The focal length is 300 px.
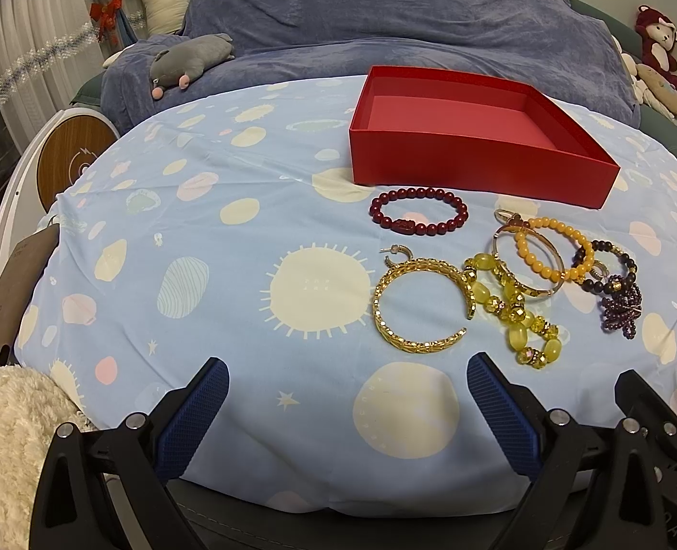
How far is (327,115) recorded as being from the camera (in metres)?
0.334

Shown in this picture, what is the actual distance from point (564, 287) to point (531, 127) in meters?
0.269

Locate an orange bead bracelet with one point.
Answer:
[585,245]

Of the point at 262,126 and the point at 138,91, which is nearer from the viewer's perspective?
the point at 262,126

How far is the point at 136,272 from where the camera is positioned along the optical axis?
0.197 metres

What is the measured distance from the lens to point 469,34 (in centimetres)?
83.9

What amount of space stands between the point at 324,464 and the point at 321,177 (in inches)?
8.32

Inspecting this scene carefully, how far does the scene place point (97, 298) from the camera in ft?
0.604

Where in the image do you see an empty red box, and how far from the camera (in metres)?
[477,160], 0.191 metres

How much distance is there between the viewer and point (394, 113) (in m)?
0.321

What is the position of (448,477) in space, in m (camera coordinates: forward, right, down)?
(0.101, 0.047, 0.089)

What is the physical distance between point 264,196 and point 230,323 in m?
0.117

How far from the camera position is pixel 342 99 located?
372 millimetres

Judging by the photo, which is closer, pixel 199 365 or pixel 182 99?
pixel 199 365

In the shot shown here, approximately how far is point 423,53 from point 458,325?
3.262ft

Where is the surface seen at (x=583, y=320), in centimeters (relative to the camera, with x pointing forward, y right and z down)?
(13.6, 15.2, 2.9)

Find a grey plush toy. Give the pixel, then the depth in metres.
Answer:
(186, 59), 0.790 metres

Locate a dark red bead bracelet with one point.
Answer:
[417, 211]

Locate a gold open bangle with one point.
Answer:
(417,304)

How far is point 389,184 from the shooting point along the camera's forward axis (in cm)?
22.6

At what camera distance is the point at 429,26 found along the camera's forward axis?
0.863 meters

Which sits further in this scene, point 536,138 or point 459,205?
point 536,138

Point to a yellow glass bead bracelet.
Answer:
(518,309)
